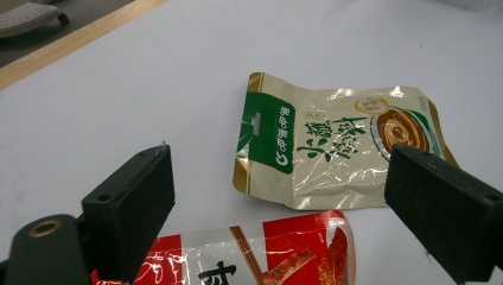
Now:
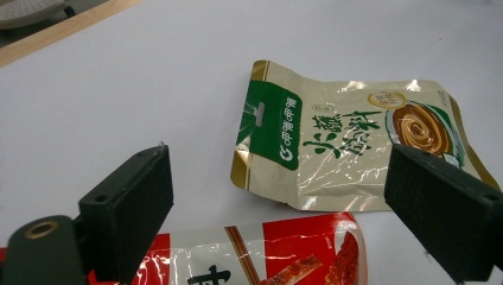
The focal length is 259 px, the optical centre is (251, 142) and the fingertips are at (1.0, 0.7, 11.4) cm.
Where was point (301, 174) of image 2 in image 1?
[295, 177]
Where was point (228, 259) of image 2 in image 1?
[233, 255]
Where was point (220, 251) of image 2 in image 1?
[226, 248]
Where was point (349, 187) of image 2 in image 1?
[339, 187]
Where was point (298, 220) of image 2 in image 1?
[294, 218]
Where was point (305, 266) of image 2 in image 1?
[301, 258]
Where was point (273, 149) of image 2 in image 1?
[270, 155]
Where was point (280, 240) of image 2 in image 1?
[279, 237]
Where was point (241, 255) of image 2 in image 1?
[245, 252]
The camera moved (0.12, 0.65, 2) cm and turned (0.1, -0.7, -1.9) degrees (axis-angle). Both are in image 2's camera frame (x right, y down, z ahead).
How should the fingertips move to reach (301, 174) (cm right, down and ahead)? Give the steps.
Same point in image 1: (295, 177)
Lens distortion: small
With the camera's turn undone = (295, 177) rotated by (-0.1, 0.7, 1.9) degrees = (297, 179)
Parallax in y = 179 - 174 = 5 px, too small to triangulate
Depth by eye ≈ 18.4 cm
Right of the camera = (x - centre x) · depth / focal length = (301 - 251) · 18.4 / 259 = 3.6 cm
Down from the camera = (y - centre y) · depth / focal length = (174 - 142) · 18.4 / 259 = 2.3 cm
Offset = (right, down, depth) - fingertips = (3.6, 2.3, 18.4) - (1.0, 0.7, 11.4) = (2.6, 1.6, 7.0) cm
Between the fingers? no
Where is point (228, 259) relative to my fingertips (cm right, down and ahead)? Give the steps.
Same point in image 1: (233, 255)
Lens distortion: small
With the camera's turn undone = (233, 255) rotated by (-0.1, 0.7, 1.9) degrees = (232, 255)
Parallax in x = 232 - 228 = 4 px, too small to triangulate
Depth by eye ≈ 14.8 cm
Right of the camera = (x - centre x) · depth / focal length = (228 - 251) · 14.8 / 259 = -1.3 cm
Down from the camera = (y - centre y) · depth / focal length = (259 - 142) · 14.8 / 259 = 6.7 cm
Offset = (right, down, depth) - fingertips = (-1.3, 6.7, 14.8) - (1.0, 0.7, 11.4) = (-2.3, 6.0, 3.4) cm
Between the fingers? no
